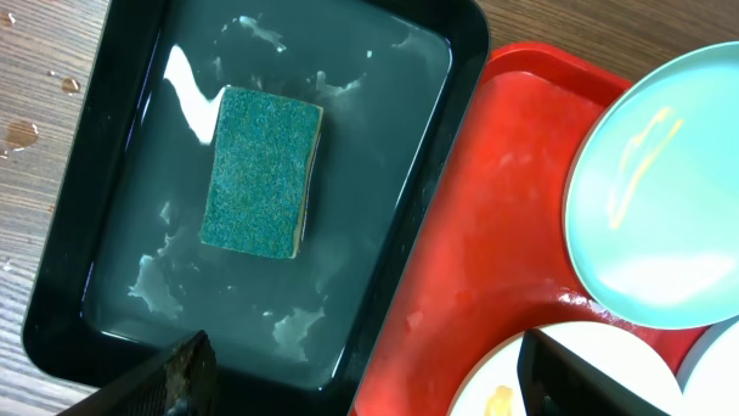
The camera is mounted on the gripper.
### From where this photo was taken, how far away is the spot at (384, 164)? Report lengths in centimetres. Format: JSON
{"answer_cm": 25.3}

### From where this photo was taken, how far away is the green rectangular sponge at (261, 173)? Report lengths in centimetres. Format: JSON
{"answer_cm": 21.8}

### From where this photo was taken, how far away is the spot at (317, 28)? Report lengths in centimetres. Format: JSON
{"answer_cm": 23.8}

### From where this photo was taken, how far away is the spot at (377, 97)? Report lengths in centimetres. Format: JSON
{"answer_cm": 24.7}

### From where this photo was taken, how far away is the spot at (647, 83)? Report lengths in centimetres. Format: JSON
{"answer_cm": 23.4}

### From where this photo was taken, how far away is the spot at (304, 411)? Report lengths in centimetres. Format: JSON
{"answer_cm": 25.5}

